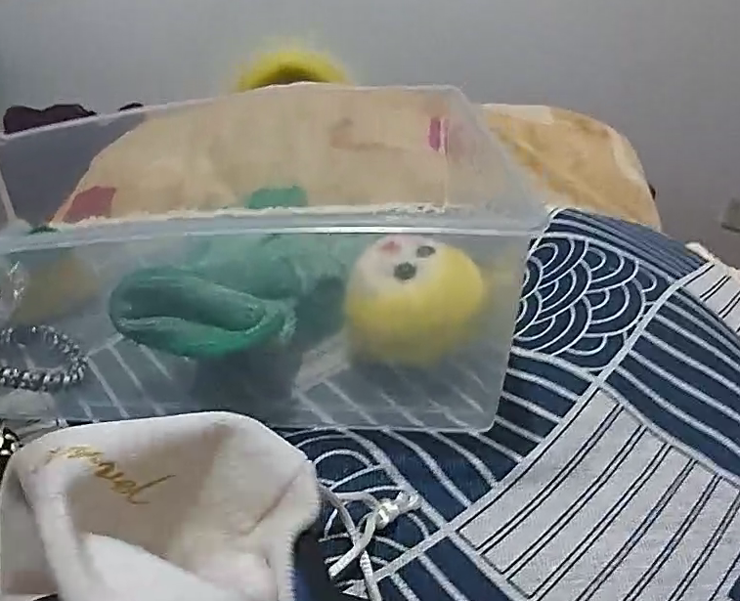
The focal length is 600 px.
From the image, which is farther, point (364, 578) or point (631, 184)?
point (631, 184)

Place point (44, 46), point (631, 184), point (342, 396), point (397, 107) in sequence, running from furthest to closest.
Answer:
point (44, 46) → point (631, 184) → point (397, 107) → point (342, 396)

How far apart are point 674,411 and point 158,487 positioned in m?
0.161

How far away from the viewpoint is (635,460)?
169mm

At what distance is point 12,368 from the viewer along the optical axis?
17.2 cm

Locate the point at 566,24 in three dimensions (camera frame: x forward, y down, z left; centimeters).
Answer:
(135.4, -68.8, -52.9)

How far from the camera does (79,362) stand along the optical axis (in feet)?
0.560

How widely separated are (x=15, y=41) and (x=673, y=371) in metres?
1.800

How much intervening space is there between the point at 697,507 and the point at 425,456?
0.282ft

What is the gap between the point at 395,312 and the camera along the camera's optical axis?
0.160m

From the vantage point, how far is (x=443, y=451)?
0.177 meters

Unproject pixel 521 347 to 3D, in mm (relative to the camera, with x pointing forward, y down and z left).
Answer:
(216, 15, -56)

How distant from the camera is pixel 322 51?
4.737 feet

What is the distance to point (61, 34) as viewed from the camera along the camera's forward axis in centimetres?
141.1

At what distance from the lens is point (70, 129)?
11.05 inches

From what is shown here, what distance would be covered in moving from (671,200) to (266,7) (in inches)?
46.40

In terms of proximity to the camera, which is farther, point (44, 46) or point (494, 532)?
point (44, 46)

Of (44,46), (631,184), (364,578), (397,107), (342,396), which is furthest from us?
(44,46)

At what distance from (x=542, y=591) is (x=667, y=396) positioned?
0.083m

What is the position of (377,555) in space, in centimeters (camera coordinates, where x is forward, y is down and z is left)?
(14.8, 6.5, -0.4)

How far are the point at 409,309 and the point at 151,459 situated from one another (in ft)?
0.263

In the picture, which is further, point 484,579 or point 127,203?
point 127,203

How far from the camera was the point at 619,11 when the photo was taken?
4.312 feet
